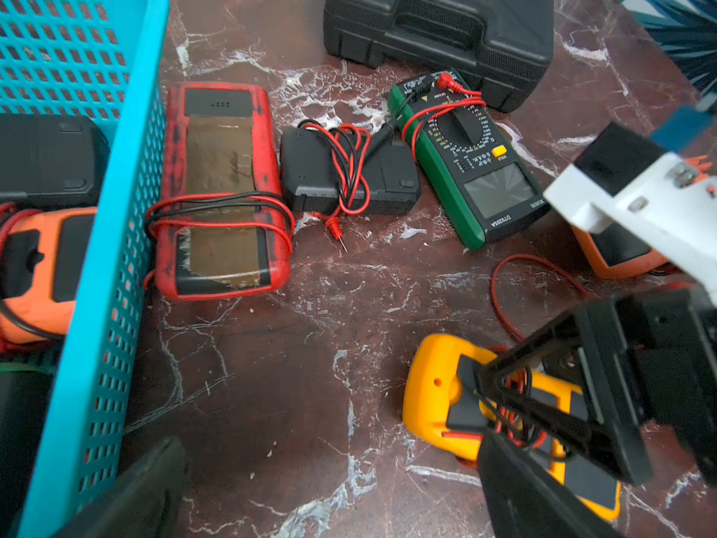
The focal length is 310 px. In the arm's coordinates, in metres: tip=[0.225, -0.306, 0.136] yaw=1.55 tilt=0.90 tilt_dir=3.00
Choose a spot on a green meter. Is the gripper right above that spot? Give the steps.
Green meter: at (465, 156)
Spot straight below the gripper: (305, 431)
Error right in the picture ~ 0.134 m
Error up in the picture ~ 0.209 m
Picture right, in the arm's axes = (cos(yaw), sin(yaw)) = (cos(1.55), sin(1.55)) = (0.021, 1.000)
Picture up, in the arm's axes = (-sin(yaw), cos(yaw)) = (-1.000, 0.021)
Move = error right * picture right + error up * picture up = 0.134 * (0.021, 1.000) + 0.209 * (-1.000, 0.021) = (-0.206, 0.138) m
Goal = tip + move = (0.225, -0.306) + (-0.206, 0.138) = (0.019, -0.168) m
Length of the move = sqrt((-0.206)**2 + 0.138**2) = 0.248 m
Lined up (within 0.02 m)? 0.248 >= 0.02, so no
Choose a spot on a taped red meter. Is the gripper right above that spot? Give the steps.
Taped red meter: at (223, 190)
Spot straight below the gripper: (305, 431)
Error right in the picture ~ -0.069 m
Error up in the picture ~ 0.152 m
Picture right, in the arm's axes = (cos(yaw), sin(yaw)) = (cos(1.55), sin(1.55)) = (0.021, 1.000)
Picture up, in the arm's axes = (-sin(yaw), cos(yaw)) = (-1.000, 0.021)
Move = error right * picture right + error up * picture up = -0.069 * (0.021, 1.000) + 0.152 * (-1.000, 0.021) = (-0.153, -0.066) m
Goal = tip + move = (0.225, -0.306) + (-0.153, -0.066) = (0.072, -0.372) m
Length of the move = sqrt((-0.153)**2 + (-0.066)**2) = 0.167 m
Lined up (within 0.02 m)? 0.167 >= 0.02, so no
